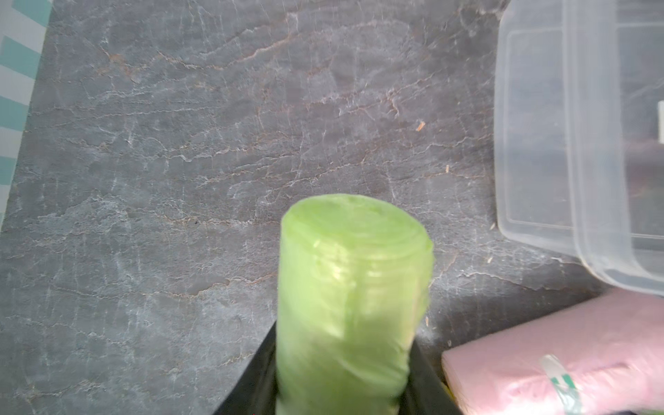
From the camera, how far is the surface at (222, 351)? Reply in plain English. The range from the camera to the surface at (222, 351) is 19.8 centimetres.
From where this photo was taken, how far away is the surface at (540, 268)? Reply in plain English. The distance from the camera to the surface at (540, 268) is 17.6 centimetres.
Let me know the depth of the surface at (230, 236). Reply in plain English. The range from the camera to the surface at (230, 236) is 20.5 centimetres.
